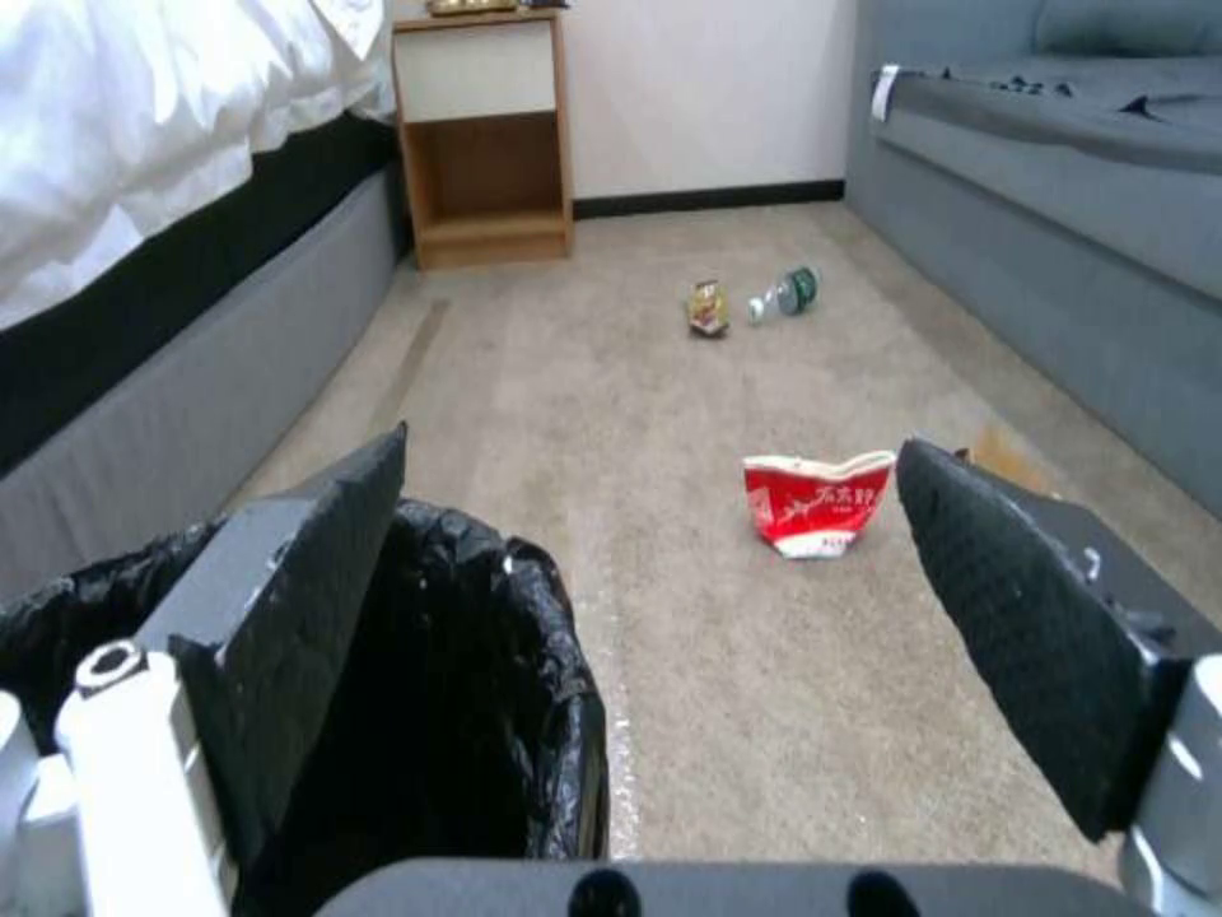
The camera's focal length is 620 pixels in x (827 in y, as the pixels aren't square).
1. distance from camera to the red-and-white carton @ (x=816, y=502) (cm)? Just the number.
70
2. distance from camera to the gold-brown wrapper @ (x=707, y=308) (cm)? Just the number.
125
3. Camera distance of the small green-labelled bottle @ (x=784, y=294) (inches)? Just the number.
48
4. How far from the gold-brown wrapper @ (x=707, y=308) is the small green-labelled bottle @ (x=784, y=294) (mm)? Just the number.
153
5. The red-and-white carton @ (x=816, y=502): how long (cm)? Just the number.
15
